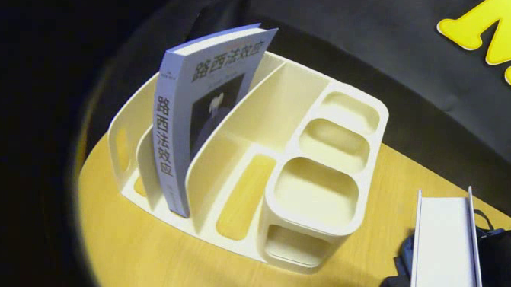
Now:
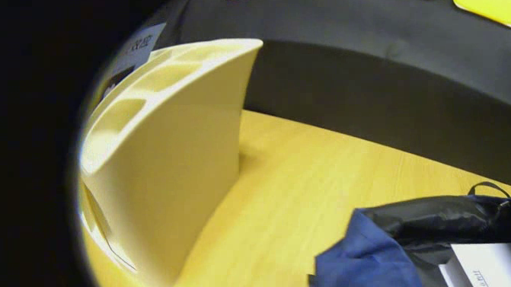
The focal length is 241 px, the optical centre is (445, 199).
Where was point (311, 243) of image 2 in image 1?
[389, 236]
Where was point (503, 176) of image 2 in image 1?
[486, 199]
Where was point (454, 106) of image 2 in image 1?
[472, 152]
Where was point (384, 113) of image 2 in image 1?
[425, 144]
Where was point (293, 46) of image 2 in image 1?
[373, 72]
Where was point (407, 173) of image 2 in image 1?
[429, 190]
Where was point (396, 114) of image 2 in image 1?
[432, 147]
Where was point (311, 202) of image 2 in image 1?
[384, 209]
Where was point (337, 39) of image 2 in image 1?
[411, 81]
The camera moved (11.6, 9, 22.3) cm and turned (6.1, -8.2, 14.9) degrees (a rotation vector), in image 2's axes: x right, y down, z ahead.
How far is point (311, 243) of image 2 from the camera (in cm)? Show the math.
Same point in image 1: (389, 236)
Lens distortion: too large to triangulate
Estimated depth: about 20.2 cm
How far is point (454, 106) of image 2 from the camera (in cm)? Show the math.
Same point in image 1: (472, 152)
Lens distortion: too large to triangulate
Estimated depth: about 40.8 cm
